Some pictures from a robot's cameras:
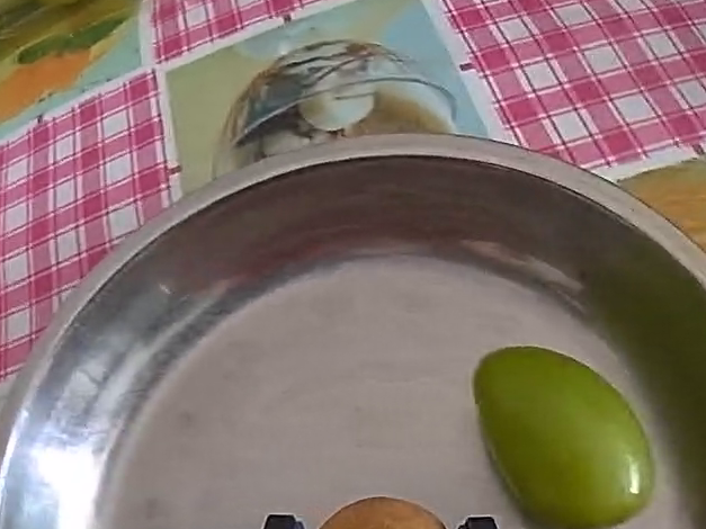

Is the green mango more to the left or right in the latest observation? Right
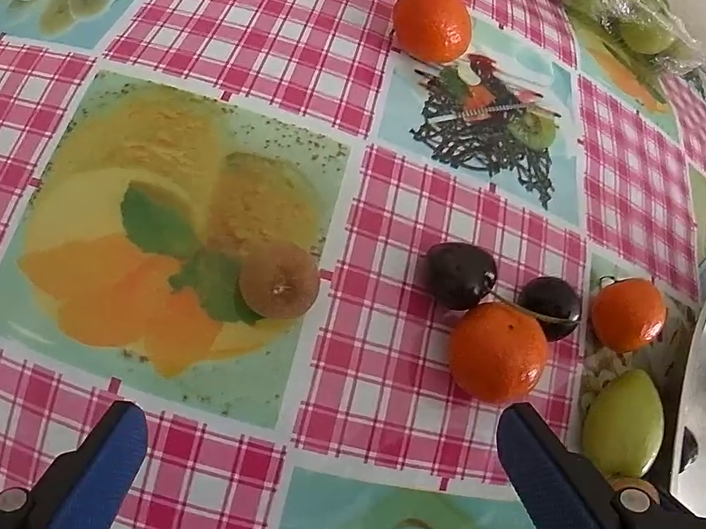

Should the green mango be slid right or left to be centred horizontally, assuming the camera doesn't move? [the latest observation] Left
